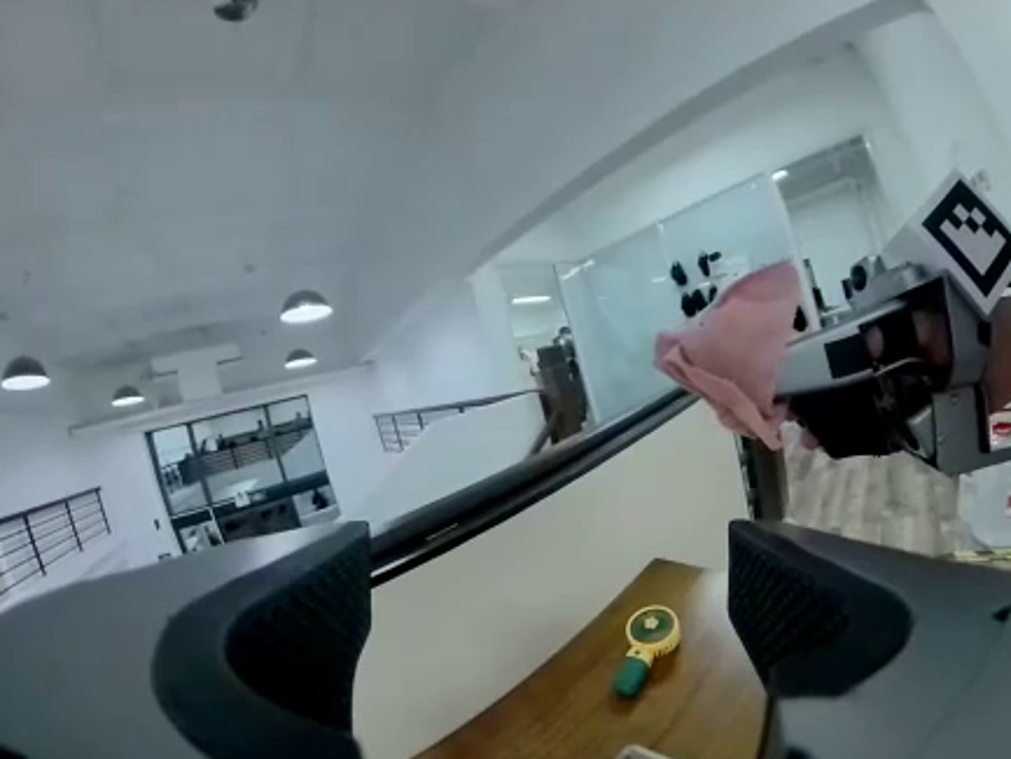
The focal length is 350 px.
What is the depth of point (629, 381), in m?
4.180
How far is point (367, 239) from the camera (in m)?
4.029
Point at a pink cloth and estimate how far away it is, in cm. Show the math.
Position in the image: (724, 358)
Edges: (658, 340), (781, 356)
Apparent span = √((781 − 658)² + (356 − 340)²) = 124 px
Real span ≈ 6.8 cm
Distance from the camera = focal length × real span / apparent span = 350 × 6.8 / 124 = 19.2 cm
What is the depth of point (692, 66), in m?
1.252
